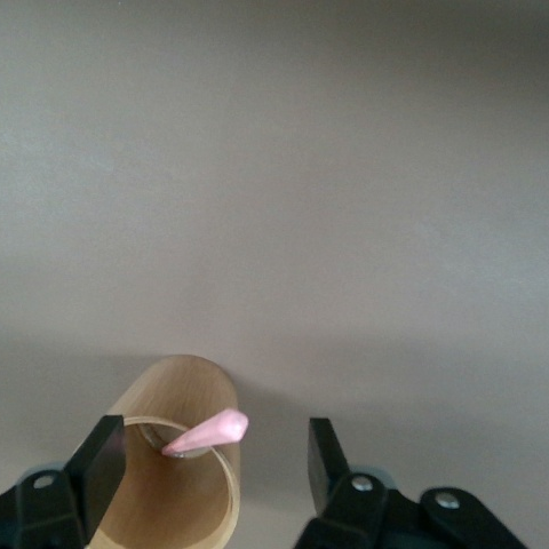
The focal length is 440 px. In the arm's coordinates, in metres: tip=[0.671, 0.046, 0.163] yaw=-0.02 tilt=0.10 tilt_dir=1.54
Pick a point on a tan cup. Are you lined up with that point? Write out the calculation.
Tan cup: pixel (173, 502)
Spot straight below the gripper: (221, 421)
Gap right in the picture ≈ -0.033 m
Gap up in the picture ≈ -0.074 m
Picture right, in the arm's axes = (cos(yaw), sin(yaw)) = (cos(-0.02), sin(-0.02)) = (1.000, -0.020)
Picture up, in the arm's axes = (-sin(yaw), cos(yaw)) = (0.020, 1.000)
Move = gap right × picture right + gap up × picture up = -0.033 × (1.000, -0.020) + (-0.074) × (0.020, 1.000) = (-0.034, -0.073) m
Goal = tip + move = (0.671, 0.046) + (-0.034, -0.073) = (0.637, -0.027) m
Distance to move = √((-0.034)² + (-0.073)²) = 0.081 m
Lined up (within 0.02 m)? 0.081 ≥ 0.02, so no
